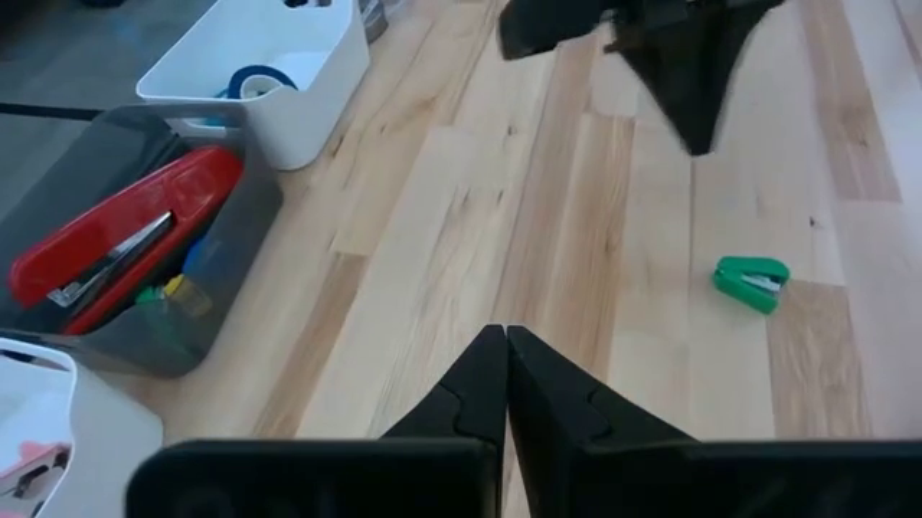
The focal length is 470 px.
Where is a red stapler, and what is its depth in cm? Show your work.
Pixel: (84, 271)
Opposite edges: (107, 199), (156, 271)
Apparent size = √((156 − 107)² + (271 − 199)²) = 87 px
True size ≈ 5.9 cm
Depth = focal length × true size / apparent size = 470 × 5.9 / 87 = 31.9 cm
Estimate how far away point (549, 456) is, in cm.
7.1
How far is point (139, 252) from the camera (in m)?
0.336
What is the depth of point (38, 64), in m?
2.509
